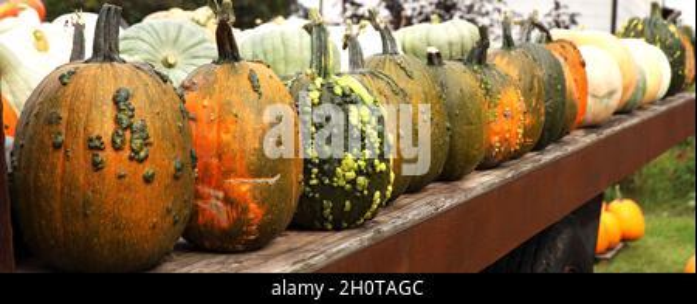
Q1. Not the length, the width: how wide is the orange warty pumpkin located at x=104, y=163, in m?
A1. Approximately 0.23 m.

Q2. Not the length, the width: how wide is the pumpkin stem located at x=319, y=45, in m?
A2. Approximately 0.03 m.

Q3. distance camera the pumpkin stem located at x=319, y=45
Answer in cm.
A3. Approximately 219 cm.

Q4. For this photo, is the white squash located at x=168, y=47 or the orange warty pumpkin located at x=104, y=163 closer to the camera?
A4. The orange warty pumpkin.

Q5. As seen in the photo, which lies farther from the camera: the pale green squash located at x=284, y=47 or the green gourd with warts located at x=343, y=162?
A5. The pale green squash.

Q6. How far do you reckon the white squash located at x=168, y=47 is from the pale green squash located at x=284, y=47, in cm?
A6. Approximately 34 cm.

